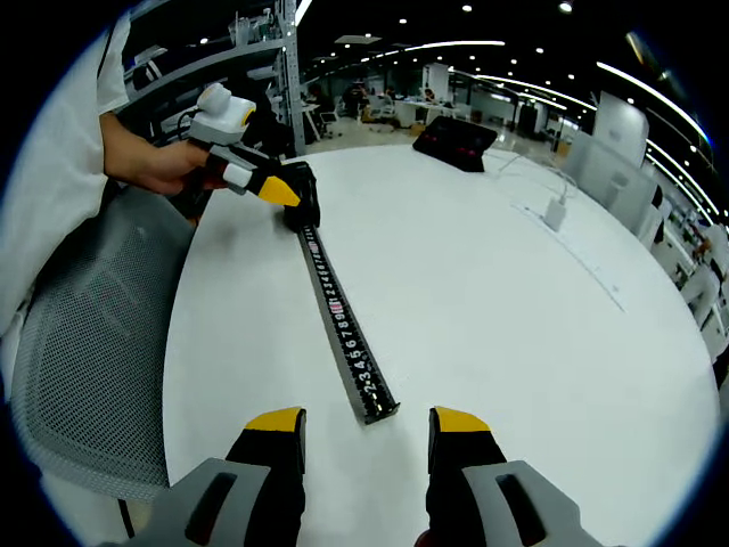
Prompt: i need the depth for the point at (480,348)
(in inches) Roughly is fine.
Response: Maybe 7 in.

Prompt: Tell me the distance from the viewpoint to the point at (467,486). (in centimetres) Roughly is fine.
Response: Approximately 5 cm.

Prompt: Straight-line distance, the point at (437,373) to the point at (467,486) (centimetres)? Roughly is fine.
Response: It comes to 12 cm.

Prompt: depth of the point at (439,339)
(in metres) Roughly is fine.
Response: Around 0.19 m.

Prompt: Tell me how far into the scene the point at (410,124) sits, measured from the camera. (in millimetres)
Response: Close to 3680 mm.

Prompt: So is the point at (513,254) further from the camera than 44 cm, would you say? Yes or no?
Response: no

